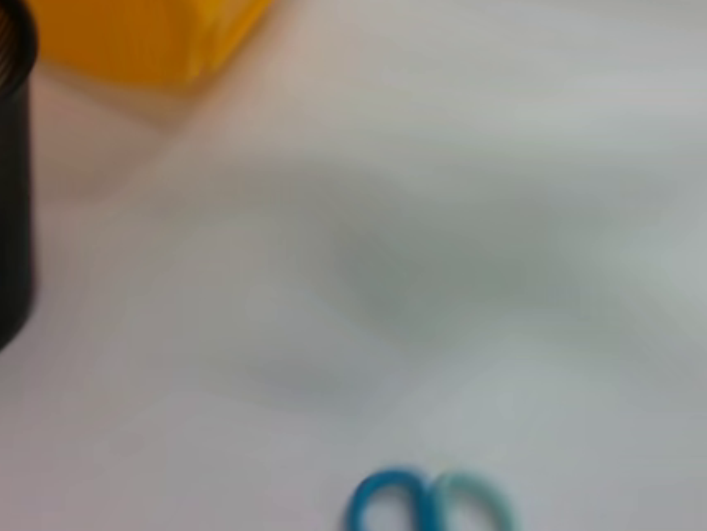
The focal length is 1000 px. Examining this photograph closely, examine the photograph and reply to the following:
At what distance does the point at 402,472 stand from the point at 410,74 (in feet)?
0.623

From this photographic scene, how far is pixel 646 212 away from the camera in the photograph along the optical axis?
40.5 centimetres

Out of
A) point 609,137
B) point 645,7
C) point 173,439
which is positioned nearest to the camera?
point 173,439

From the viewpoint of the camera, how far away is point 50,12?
0.377 meters

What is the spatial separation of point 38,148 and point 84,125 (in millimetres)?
20

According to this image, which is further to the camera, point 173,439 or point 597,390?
point 597,390

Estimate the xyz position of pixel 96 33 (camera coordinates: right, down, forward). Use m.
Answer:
(-0.095, -0.086, 0.376)

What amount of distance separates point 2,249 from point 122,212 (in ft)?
0.236

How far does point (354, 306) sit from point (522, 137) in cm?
12.3

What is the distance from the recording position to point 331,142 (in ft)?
1.288

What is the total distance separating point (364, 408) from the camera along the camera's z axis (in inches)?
12.61

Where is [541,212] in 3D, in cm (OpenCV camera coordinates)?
(7.4, -2.1, 39.3)

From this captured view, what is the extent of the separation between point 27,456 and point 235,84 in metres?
0.175

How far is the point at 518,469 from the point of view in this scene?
317 millimetres

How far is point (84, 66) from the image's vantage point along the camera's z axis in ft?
1.268

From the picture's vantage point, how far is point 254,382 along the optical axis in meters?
0.318

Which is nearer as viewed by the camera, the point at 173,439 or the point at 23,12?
the point at 23,12

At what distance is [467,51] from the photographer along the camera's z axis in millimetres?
447

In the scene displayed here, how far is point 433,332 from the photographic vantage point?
1.130 feet

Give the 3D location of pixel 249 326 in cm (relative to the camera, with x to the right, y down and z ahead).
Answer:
(-3.4, 2.0, 33.1)

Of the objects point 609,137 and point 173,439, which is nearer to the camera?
point 173,439

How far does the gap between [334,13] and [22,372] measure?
0.716ft

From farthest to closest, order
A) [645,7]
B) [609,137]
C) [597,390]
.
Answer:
[645,7]
[609,137]
[597,390]
